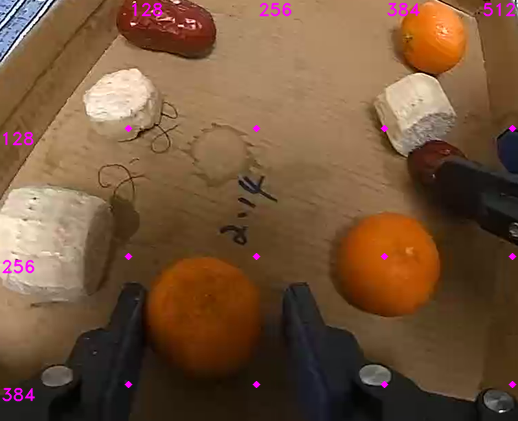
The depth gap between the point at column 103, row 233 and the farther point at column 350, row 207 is 0.033 meters.
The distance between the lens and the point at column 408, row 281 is 0.119 meters.
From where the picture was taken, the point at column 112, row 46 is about 0.180 meters away.
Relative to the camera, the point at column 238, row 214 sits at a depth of 0.147 meters.
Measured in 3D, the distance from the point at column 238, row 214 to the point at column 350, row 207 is 0.042 meters.
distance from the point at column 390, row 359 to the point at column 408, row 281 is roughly 0.031 meters
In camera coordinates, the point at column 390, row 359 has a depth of 0.131 meters.
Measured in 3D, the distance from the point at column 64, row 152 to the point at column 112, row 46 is 0.063 meters.
